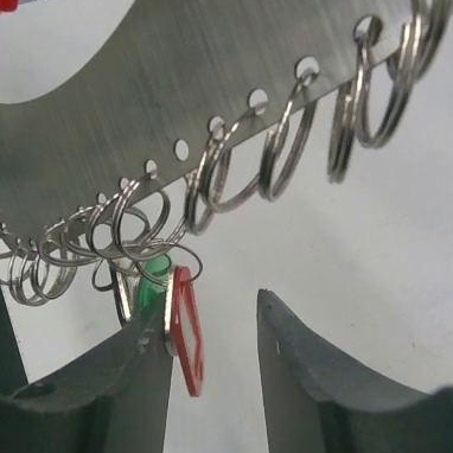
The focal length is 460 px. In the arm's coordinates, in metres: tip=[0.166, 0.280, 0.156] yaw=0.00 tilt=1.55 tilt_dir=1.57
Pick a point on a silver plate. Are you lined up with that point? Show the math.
Silver plate: pixel (214, 30)
Spot straight below the gripper: (215, 303)
Offset right in the picture ≈ 0.001 m
Offset up in the picture ≈ 0.004 m
Picture right, in the arm's axes = (cos(yaw), sin(yaw)) = (cos(0.00), sin(0.00)) = (1.000, 0.000)
Picture up, in the arm's axes = (-sin(yaw), cos(yaw)) = (0.000, 1.000)
Move = offset right · picture right + offset up · picture up = 0.001 · (1.000, 0.000) + 0.004 · (0.000, 1.000) = (0.001, 0.004) m
Target = tip + move = (0.166, 0.280) + (0.001, 0.004) = (0.167, 0.284) m
Length of the move = √(0.001² + 0.004²) = 0.004 m
Lined up (within 0.02 m)? 0.004 < 0.02, so yes
